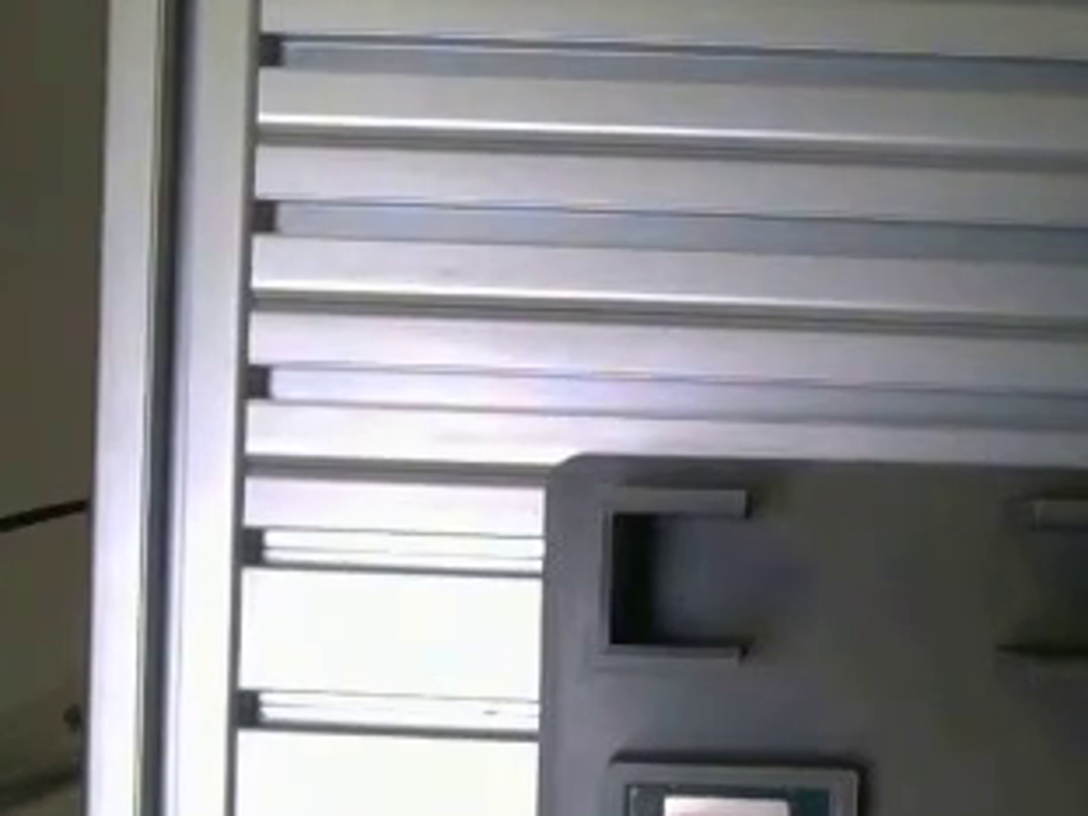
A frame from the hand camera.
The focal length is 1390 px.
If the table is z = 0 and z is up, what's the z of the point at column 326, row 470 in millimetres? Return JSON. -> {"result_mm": 0}
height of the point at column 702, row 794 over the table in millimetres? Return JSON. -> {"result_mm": 19}
